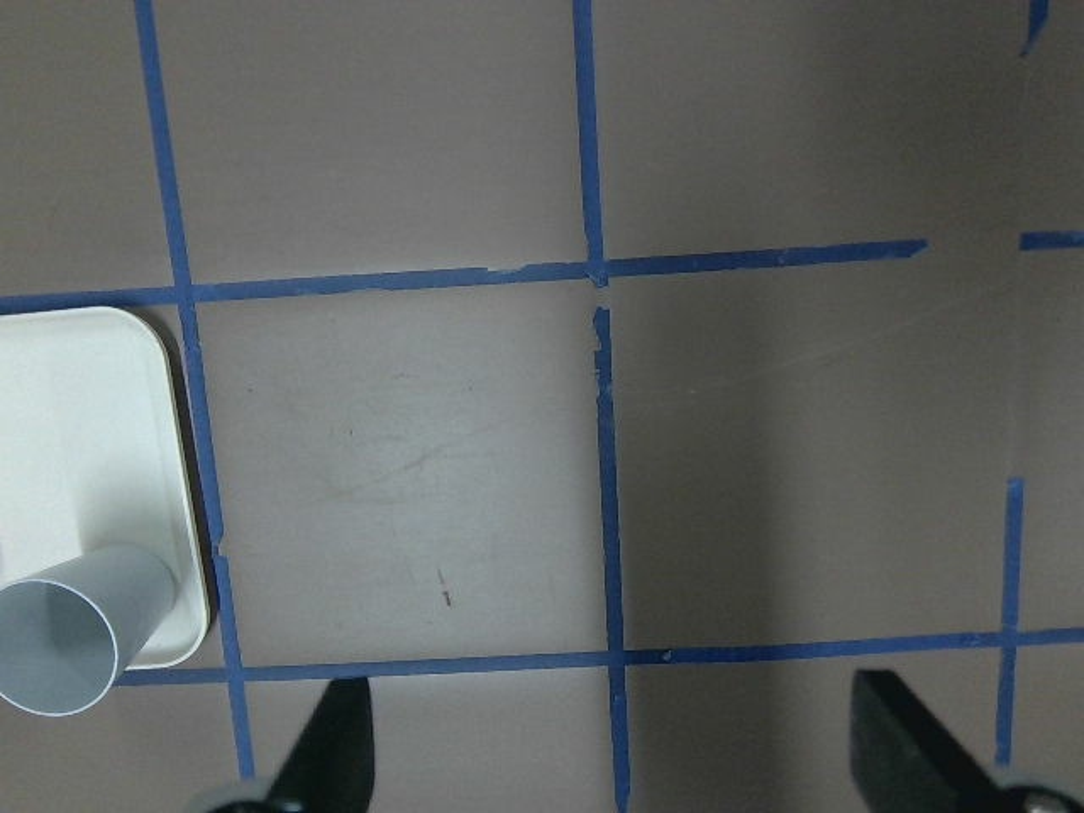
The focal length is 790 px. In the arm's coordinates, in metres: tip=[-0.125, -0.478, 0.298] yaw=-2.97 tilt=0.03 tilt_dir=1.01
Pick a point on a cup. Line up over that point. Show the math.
Cup: at (77, 619)
Spot straight below the gripper: (580, 437)
Error right in the image ≈ -0.299 m
Error up in the image ≈ -0.100 m
Image right, in the arm's axes = (cos(yaw), sin(yaw)) = (cos(-2.97), sin(-2.97)) = (-0.985, -0.171)
Image up, in the arm's axes = (-sin(yaw), cos(yaw)) = (0.171, -0.985)
Move = error right · image right + error up · image up = -0.299 · (-0.985, -0.171) + (-0.100) · (0.171, -0.985) = (0.277, 0.150) m
Goal = tip + move = (-0.125, -0.478) + (0.277, 0.150) = (0.152, -0.328) m
Length of the move = √(0.277² + 0.150²) = 0.315 m
Lined up before the move (within 0.02 m)? 0.315 ≥ 0.02, so no
